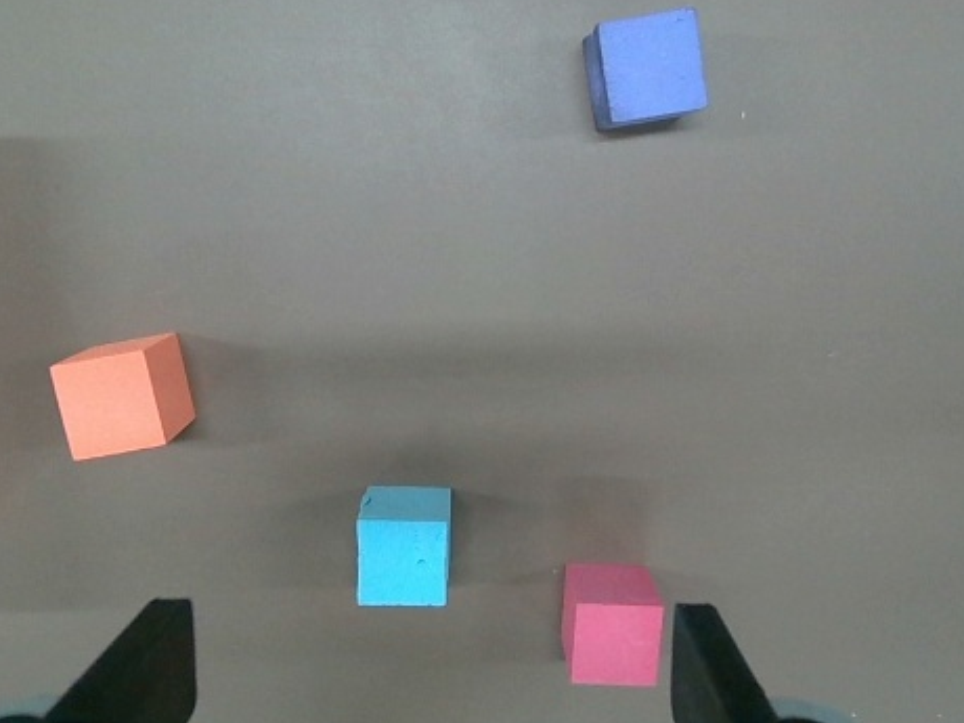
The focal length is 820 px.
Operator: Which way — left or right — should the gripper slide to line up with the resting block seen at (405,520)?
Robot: Left
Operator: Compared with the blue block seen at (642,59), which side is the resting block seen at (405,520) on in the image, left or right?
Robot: Left
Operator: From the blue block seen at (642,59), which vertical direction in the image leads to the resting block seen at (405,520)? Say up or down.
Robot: Down
